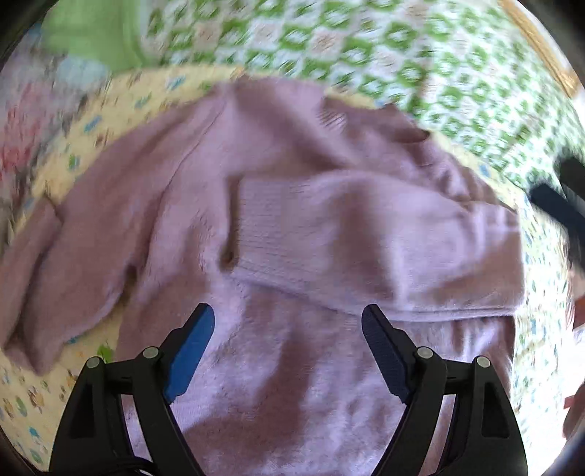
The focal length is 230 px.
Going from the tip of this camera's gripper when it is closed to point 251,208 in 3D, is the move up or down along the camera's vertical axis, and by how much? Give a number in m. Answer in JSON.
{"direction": "up", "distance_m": 0.065}

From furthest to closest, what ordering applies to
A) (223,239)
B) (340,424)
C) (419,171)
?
(419,171) > (223,239) > (340,424)

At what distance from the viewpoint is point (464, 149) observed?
29.2 cm

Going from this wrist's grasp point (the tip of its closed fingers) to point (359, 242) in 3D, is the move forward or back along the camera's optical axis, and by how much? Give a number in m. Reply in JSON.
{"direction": "forward", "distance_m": 0.042}

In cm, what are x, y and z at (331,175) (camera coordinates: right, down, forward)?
(3.7, -6.3, 18.9)

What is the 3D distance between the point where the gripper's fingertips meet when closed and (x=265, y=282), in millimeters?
32

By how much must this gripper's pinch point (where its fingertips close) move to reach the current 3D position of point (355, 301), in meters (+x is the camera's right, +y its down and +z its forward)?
(0.050, 0.006, 0.029)

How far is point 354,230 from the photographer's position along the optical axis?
0.175 metres

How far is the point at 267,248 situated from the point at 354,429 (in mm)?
148

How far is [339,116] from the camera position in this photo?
23.1 centimetres

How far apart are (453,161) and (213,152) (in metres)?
0.306

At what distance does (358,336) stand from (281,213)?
4.34 inches

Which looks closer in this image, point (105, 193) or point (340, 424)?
point (340, 424)

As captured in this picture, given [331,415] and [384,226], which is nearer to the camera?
[331,415]

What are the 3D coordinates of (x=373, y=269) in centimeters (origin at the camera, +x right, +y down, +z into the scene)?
(6.6, 1.7, 16.6)

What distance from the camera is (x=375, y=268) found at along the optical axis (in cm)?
16.6

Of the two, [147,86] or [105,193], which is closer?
[105,193]

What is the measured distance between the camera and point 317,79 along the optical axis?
9.85 inches

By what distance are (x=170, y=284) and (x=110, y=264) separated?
0.224 ft

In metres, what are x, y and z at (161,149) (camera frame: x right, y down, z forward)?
(-0.132, -0.100, 0.186)

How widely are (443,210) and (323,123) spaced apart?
0.167 meters

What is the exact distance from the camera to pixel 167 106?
0.225 metres

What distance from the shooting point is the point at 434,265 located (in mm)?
183

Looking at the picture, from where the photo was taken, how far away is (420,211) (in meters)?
0.193

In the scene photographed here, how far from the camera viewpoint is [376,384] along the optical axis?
0.128 m

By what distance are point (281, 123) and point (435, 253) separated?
0.210 m

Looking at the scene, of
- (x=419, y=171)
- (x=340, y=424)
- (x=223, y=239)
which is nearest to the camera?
(x=340, y=424)
